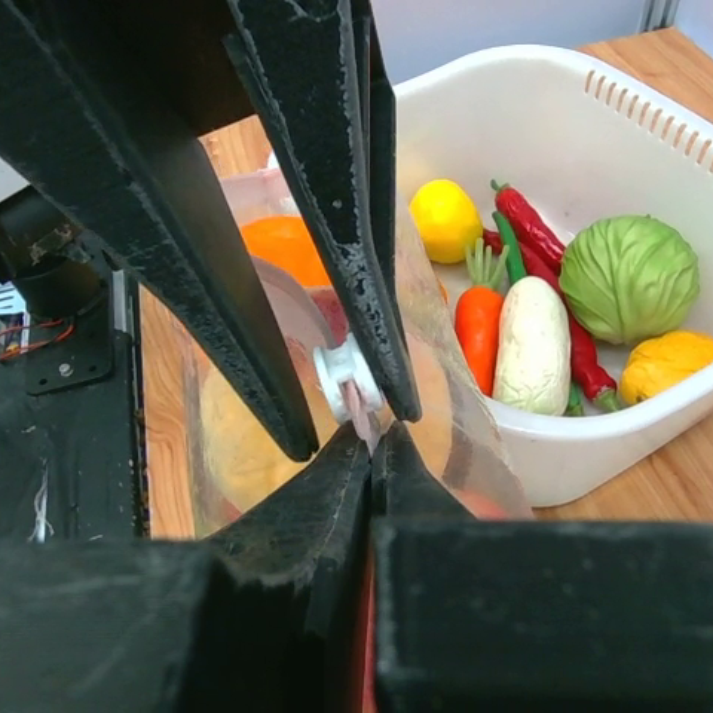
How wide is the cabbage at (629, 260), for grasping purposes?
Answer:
9.7 centimeters
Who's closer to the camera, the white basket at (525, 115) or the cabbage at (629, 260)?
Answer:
the cabbage
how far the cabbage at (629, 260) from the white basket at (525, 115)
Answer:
18.6 centimeters
